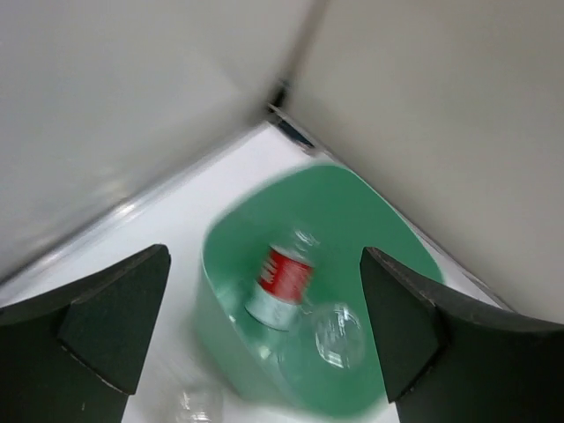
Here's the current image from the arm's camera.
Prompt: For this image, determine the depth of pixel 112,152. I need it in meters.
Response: ~0.46 m

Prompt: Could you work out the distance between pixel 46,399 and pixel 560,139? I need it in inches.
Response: ~23 in

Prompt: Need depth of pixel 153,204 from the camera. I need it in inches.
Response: ~22 in

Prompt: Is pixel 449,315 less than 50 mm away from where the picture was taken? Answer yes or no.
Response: No

